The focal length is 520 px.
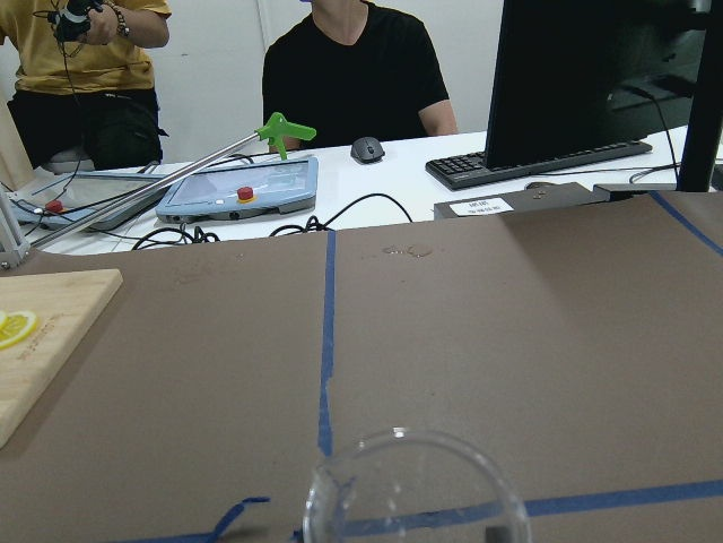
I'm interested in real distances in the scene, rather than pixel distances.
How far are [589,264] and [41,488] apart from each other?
1.656ft

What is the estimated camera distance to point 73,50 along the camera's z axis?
148.4 cm

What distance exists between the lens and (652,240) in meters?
0.560

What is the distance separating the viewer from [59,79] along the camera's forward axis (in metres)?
1.503

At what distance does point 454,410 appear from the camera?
0.377m

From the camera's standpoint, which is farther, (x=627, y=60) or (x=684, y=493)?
(x=627, y=60)

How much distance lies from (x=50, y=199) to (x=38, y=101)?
0.679 m

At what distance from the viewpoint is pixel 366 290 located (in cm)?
52.5

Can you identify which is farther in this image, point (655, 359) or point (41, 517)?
point (655, 359)

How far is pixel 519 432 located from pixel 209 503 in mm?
206

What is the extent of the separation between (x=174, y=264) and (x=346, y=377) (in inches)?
11.62

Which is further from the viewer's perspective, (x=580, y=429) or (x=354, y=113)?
(x=354, y=113)

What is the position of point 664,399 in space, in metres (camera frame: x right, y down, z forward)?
(0.213, 0.092, 0.368)

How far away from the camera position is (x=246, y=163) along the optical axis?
116.1 cm

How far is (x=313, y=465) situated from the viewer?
345mm

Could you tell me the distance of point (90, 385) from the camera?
0.434 m

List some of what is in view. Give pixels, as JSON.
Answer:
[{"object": "glass", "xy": [412, 490]}]

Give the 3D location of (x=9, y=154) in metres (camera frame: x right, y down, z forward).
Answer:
(-0.822, -0.268, 1.211)
